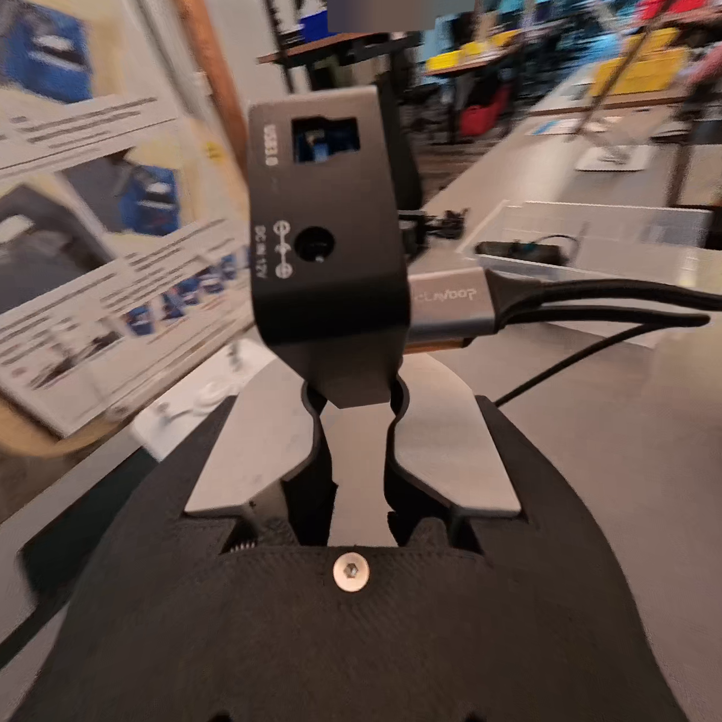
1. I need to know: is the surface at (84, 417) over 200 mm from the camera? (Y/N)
Y
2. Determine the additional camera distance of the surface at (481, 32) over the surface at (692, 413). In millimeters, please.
Approx. 3002 mm
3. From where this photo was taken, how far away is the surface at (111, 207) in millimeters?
Approx. 296 mm
